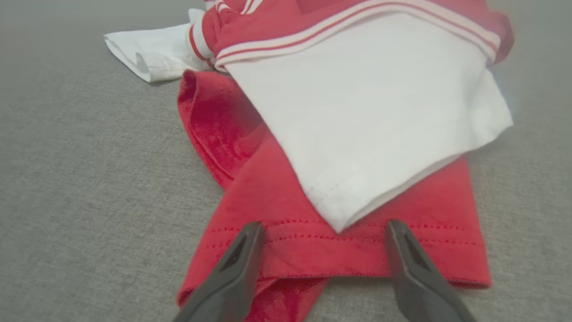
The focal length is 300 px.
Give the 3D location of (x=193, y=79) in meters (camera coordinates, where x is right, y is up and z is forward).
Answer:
(-0.041, 0.036, 0.148)

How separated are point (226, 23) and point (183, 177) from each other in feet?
0.345

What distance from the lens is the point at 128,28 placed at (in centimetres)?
34.4

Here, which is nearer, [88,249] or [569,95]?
[88,249]

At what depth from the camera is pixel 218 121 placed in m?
0.150

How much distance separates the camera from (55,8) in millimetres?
827

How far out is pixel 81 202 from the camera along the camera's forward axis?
15.0 centimetres

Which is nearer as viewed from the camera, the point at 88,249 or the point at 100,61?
the point at 88,249

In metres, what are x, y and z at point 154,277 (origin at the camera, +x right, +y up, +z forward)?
(-0.050, -0.044, 0.115)

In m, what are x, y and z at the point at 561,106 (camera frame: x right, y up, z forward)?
(0.156, 0.032, 0.159)

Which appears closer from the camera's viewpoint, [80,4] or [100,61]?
[100,61]

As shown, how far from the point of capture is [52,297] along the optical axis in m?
0.118

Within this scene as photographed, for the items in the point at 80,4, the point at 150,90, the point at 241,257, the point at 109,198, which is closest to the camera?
the point at 241,257

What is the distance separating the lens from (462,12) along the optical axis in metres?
0.152

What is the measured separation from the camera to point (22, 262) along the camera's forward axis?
132 mm

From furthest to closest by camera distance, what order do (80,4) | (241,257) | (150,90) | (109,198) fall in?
(80,4), (150,90), (109,198), (241,257)

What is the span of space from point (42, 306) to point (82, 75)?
0.193 meters

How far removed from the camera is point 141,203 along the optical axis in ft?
0.469

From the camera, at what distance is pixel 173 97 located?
0.208 m

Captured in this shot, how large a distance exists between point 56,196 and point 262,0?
0.183 metres

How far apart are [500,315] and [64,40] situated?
0.416 meters

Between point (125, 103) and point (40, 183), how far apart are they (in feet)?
0.231

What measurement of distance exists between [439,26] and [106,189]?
0.178 m
